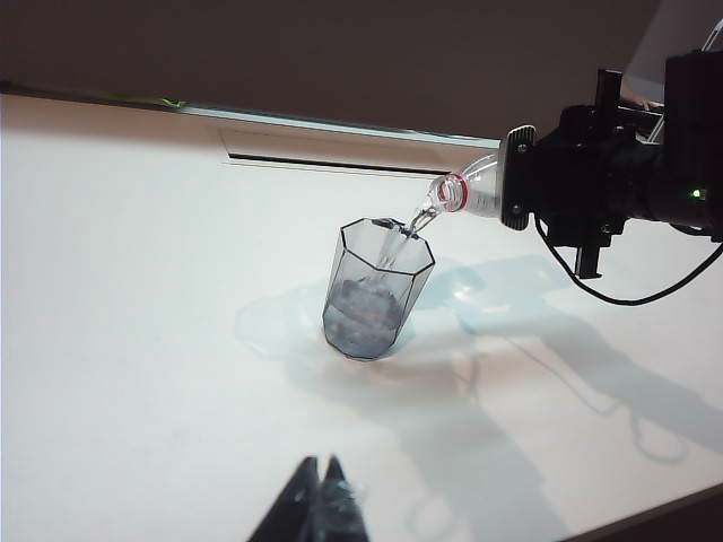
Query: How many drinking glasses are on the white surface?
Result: Just one.
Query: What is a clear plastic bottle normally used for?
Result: It is normally used to store and carry drinks such as water.
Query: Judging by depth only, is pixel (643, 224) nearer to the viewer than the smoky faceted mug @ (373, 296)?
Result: no
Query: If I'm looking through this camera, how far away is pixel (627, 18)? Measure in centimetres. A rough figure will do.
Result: 95 cm
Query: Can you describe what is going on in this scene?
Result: A black robotic arm is tipping a clear bottle and pouring liquid into a grey-tinted, faceted glass. The glass sits on a white surface, where shadows of the arm and the glass can be seen.
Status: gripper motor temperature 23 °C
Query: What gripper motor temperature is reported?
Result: The gripper motor temperature is reported as 23 °C.
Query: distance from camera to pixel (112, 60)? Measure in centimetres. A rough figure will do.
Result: 70 cm
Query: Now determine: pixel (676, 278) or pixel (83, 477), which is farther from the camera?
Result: pixel (676, 278)
